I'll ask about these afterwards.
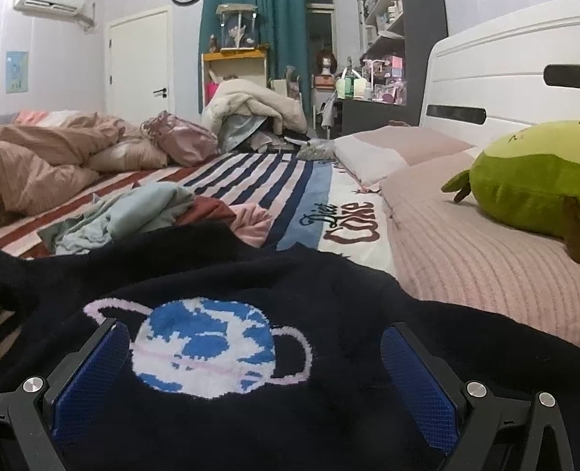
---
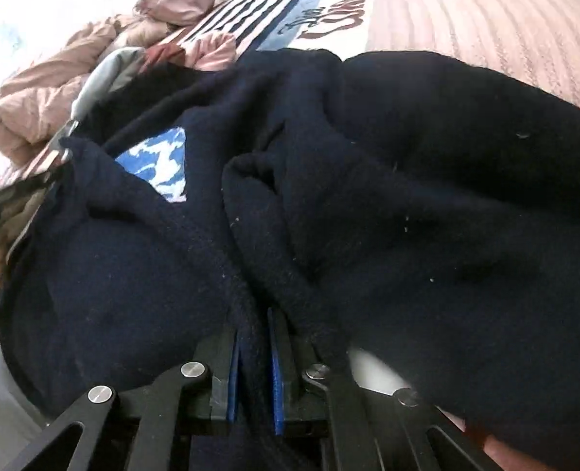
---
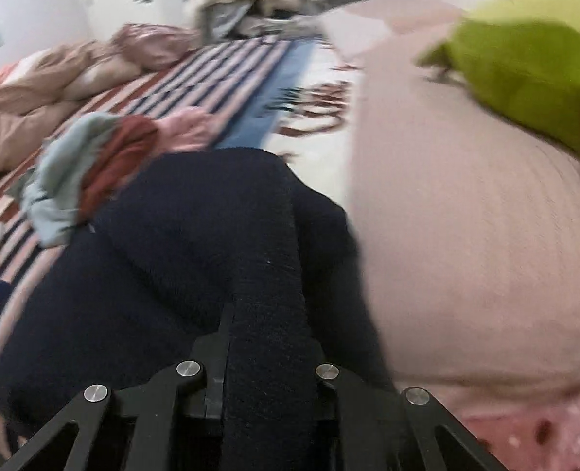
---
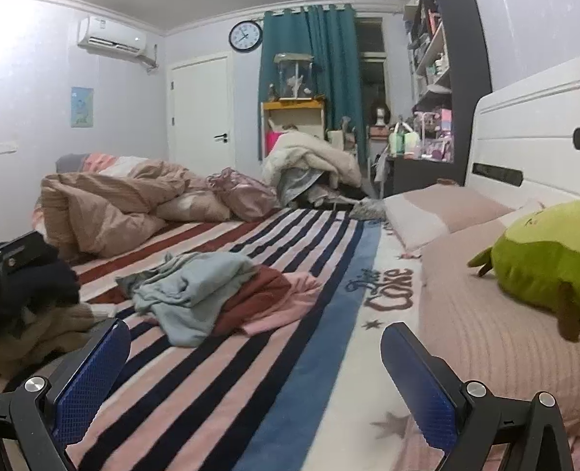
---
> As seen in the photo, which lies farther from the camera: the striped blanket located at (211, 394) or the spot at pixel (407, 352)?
striped blanket located at (211, 394)
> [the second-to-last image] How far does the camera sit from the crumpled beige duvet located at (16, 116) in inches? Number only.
21.7
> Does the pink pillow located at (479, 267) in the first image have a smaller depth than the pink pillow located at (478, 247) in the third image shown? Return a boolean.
false
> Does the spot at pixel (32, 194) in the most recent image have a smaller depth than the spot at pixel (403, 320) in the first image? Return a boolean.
false
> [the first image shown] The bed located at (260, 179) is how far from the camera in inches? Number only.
36.5
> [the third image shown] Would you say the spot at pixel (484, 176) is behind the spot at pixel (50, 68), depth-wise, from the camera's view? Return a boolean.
false
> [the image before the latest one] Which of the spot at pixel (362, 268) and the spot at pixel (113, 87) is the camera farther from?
spot at pixel (113, 87)
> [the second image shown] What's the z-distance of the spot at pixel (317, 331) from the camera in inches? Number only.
4.3
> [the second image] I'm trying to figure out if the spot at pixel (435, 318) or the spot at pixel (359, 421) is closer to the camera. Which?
spot at pixel (359, 421)
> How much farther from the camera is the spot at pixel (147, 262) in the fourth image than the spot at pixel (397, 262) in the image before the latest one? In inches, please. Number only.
24.4
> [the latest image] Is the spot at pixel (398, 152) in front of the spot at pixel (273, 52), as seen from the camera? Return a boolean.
true
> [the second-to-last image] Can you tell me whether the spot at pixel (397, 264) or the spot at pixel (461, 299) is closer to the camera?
spot at pixel (461, 299)
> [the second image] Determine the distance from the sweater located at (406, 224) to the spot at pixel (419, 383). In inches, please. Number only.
2.7
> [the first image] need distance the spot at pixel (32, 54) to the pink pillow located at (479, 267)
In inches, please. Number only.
132.7
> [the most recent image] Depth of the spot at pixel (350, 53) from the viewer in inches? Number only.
105.4
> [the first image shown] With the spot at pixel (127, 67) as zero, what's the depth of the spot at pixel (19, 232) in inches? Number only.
-88.2
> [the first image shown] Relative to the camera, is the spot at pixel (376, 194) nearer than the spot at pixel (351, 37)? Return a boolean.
true
